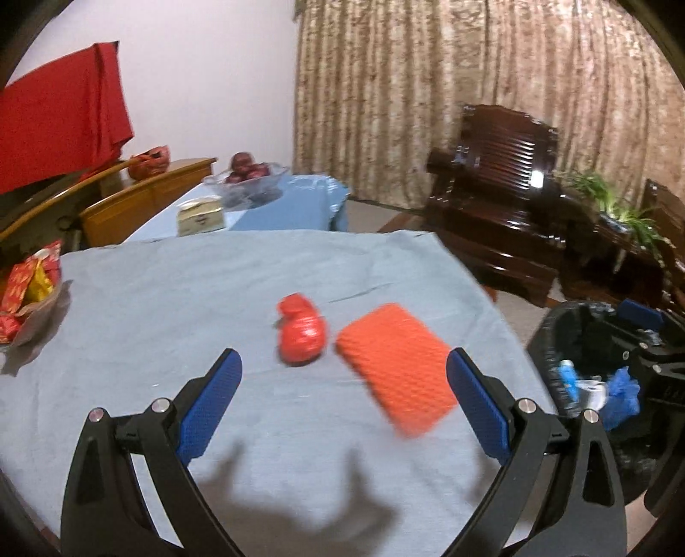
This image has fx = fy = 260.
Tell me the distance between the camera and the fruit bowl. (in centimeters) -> 67.4 cm from the camera.
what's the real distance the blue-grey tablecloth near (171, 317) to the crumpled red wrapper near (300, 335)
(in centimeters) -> I get 21.3 cm.
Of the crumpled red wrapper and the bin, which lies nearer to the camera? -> Should be the crumpled red wrapper.
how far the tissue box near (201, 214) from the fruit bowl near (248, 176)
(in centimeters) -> Roughly 22.0 cm.
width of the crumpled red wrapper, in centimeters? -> Roughly 5.3 cm.
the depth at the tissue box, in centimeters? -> Approximately 52.1 cm.
